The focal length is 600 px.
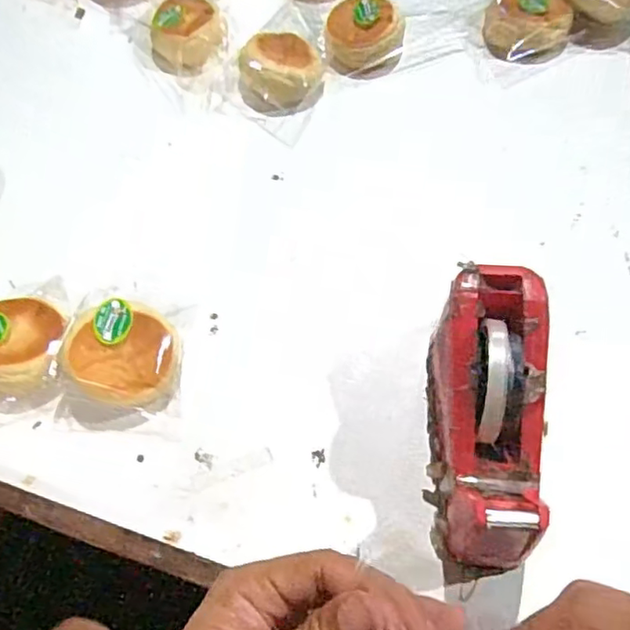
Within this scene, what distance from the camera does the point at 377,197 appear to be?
60.8 cm

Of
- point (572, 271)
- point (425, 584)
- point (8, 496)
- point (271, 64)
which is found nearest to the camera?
point (425, 584)

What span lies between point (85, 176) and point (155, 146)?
0.260ft

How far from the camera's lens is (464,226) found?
22.98 inches

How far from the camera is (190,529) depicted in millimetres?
469

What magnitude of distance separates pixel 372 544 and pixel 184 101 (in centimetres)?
49.4

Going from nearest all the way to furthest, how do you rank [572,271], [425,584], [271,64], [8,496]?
[425,584] → [8,496] → [572,271] → [271,64]

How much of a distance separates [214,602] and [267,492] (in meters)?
0.239

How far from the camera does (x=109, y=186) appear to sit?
0.624m

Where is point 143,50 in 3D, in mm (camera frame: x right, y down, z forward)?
(-197, -303, 685)

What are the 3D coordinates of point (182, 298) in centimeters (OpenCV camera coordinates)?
(-12.3, -1.5, 55.4)

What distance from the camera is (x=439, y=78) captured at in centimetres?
66.7

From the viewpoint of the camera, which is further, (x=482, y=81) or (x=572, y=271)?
(x=482, y=81)

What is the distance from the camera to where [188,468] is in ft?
1.608

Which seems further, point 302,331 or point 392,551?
point 302,331

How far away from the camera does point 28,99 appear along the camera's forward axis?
0.672m

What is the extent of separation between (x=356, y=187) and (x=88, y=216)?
0.274 meters

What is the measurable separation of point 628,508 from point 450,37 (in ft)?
1.702

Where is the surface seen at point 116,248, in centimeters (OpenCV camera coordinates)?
(-19.7, -6.6, 59.3)

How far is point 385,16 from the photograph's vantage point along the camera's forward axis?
64.6cm

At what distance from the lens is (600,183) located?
1.963ft

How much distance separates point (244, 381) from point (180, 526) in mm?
128

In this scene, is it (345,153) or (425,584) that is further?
(345,153)
